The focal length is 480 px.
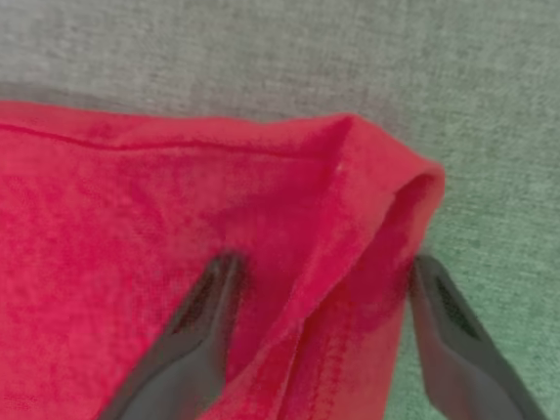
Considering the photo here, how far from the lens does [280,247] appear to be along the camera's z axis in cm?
9.7

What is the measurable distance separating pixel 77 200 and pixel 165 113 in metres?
0.024

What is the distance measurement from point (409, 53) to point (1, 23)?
83mm

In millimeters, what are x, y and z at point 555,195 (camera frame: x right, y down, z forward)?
(57, -3, 94)

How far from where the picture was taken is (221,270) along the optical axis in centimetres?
9.4

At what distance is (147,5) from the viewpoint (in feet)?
0.314

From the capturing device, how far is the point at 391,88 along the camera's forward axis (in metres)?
0.094

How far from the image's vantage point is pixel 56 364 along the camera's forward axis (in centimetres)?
10.7

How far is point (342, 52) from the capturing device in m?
0.094

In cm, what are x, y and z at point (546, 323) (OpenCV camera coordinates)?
(5.7, 2.4, 9.9)

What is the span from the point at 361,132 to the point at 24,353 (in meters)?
0.084

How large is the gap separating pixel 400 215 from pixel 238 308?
37 millimetres

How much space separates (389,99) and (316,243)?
0.107ft

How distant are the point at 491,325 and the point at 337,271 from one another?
0.039m

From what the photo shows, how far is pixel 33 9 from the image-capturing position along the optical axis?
9.8 cm

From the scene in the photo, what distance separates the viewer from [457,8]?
9.0cm

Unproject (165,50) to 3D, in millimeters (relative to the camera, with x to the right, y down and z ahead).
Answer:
(-23, -32, 97)

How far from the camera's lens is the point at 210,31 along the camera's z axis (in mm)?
95
